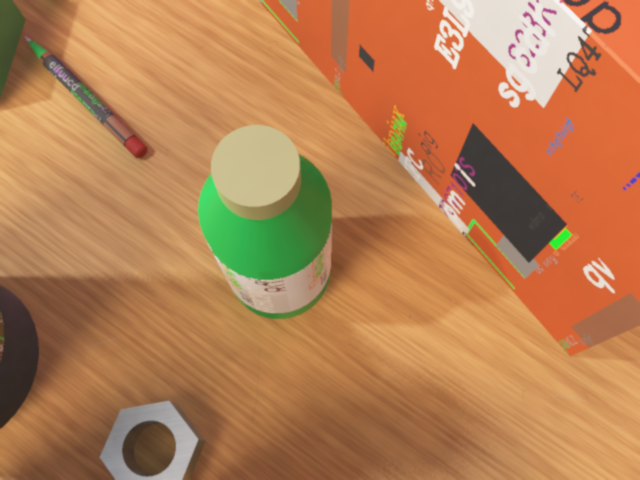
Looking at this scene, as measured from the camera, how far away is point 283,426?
0.334 m

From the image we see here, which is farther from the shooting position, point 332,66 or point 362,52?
point 332,66

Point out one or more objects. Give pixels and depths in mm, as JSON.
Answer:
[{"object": "pen", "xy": [90, 101], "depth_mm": 379}]

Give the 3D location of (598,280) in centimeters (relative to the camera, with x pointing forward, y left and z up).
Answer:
(27.2, -10.9, -1.6)

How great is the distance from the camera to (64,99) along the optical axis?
0.390 m

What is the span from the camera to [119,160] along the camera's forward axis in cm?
37.8

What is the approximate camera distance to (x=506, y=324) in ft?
1.143

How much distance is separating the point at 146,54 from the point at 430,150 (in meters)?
0.178

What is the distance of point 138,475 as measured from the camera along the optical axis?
1.012 feet

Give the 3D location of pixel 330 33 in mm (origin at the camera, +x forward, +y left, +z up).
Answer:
(347, -5, 103)

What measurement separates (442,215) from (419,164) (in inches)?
1.25

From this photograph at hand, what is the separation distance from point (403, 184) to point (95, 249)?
16.6 cm

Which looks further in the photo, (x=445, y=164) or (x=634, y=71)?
(x=445, y=164)

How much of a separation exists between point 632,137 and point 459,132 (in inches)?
3.86

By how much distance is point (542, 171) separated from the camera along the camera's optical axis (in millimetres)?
257

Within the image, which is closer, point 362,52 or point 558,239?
point 558,239

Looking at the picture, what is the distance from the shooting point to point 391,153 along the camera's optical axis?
1.240 feet

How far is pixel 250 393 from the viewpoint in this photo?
33.9 cm
